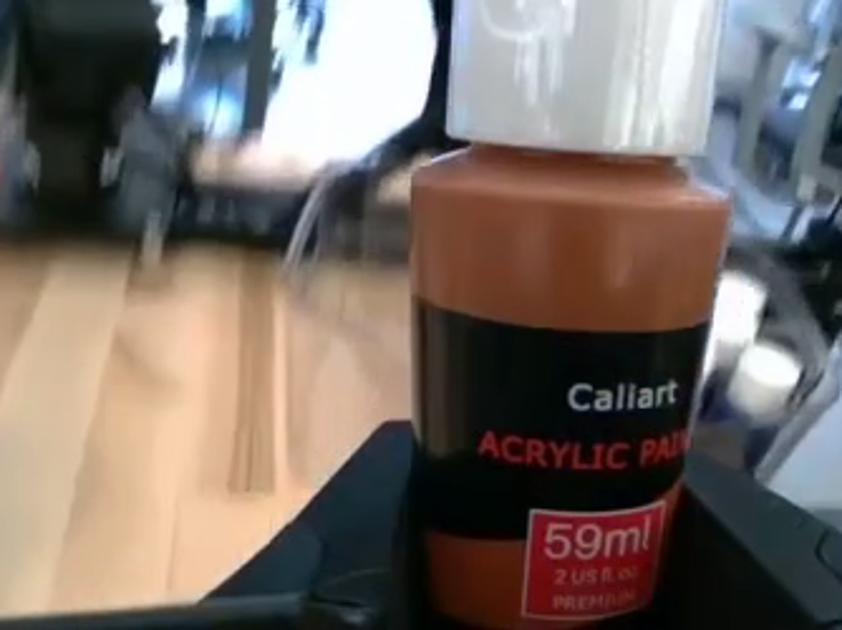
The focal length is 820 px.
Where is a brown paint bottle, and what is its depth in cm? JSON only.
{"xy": [568, 233], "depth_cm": 7.1}
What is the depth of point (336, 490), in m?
0.083
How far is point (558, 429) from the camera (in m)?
0.076
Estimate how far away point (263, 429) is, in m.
0.416
